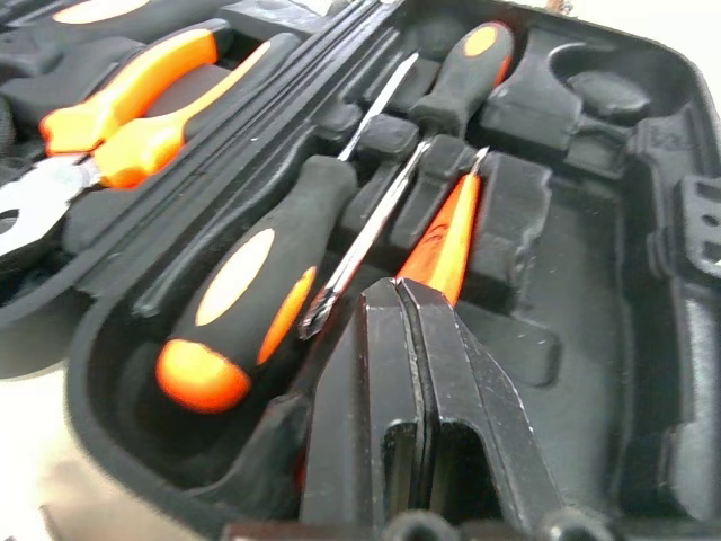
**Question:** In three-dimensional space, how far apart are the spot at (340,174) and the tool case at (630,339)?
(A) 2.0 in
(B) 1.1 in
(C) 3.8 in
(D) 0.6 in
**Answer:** C

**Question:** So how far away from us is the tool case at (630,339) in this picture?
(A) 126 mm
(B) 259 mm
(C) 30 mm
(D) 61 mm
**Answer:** A

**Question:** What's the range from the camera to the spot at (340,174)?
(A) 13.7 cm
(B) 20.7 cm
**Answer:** A

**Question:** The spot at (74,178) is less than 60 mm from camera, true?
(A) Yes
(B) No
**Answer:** B

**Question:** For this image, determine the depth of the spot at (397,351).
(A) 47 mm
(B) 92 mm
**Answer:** B

